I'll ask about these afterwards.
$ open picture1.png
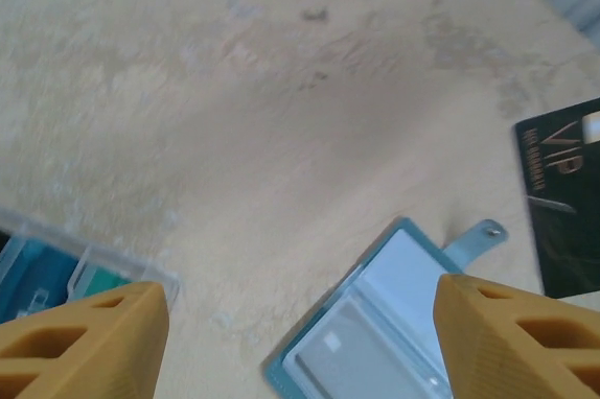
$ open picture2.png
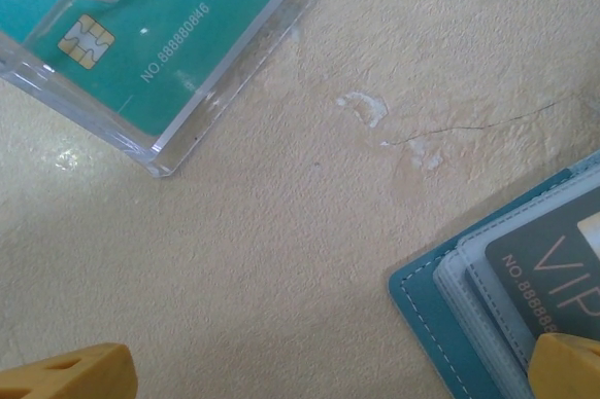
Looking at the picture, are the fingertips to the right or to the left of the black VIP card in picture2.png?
left
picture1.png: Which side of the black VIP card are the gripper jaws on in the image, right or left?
left
